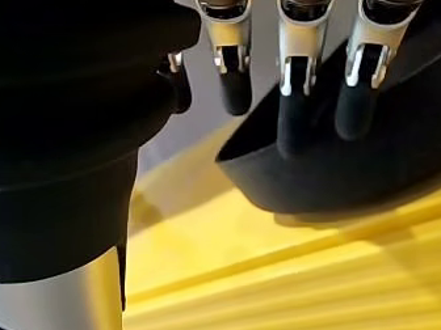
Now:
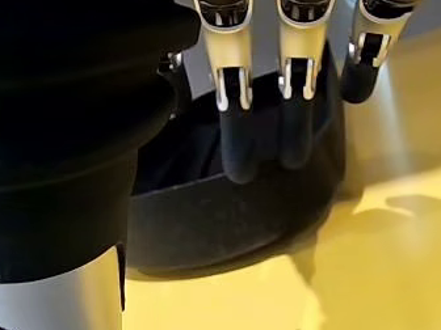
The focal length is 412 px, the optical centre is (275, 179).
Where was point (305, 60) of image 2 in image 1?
on the gripper
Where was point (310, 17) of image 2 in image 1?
on the gripper
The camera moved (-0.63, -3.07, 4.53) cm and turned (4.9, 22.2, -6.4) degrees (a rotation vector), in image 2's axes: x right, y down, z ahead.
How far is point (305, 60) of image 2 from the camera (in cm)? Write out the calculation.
In image 1: it moves with the camera, so can't triangulate
Depth by eye: about 15.8 cm
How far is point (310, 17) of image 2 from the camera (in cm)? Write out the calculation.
In image 1: it moves with the camera, so can't triangulate
Depth by eye: about 14.4 cm
